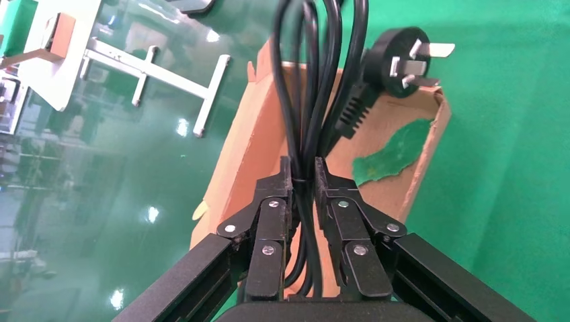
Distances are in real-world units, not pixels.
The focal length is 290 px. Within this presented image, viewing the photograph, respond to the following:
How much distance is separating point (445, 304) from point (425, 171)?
0.188 m

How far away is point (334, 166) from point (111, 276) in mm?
495

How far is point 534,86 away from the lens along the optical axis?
0.226m

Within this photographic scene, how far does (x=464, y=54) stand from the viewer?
0.257 meters

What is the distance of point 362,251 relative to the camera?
0.305 ft

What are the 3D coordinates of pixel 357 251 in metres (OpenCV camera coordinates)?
(0.023, 0.028, 0.094)

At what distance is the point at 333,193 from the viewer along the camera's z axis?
0.432 feet

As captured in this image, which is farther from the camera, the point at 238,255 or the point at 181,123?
the point at 181,123

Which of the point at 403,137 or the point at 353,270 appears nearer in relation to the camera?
the point at 353,270

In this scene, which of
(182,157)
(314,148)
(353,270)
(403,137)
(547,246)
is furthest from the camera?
(182,157)

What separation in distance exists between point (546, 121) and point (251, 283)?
0.257 meters

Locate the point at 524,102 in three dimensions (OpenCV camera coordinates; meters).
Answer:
(0.188, -0.049, 0.228)

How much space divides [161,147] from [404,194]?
0.413m

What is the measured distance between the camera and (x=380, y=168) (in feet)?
0.929

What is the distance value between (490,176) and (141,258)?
519 millimetres

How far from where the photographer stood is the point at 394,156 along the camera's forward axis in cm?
27.7

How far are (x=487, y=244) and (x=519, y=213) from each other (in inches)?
1.30

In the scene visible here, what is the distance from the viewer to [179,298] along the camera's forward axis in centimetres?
7.9

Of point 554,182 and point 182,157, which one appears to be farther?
point 182,157

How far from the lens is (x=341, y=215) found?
11.4 cm

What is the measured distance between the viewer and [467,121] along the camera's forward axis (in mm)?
247

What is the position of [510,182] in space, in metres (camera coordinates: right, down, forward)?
(0.175, 0.014, 0.225)

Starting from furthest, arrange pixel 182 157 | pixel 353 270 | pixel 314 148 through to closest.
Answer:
pixel 182 157
pixel 314 148
pixel 353 270
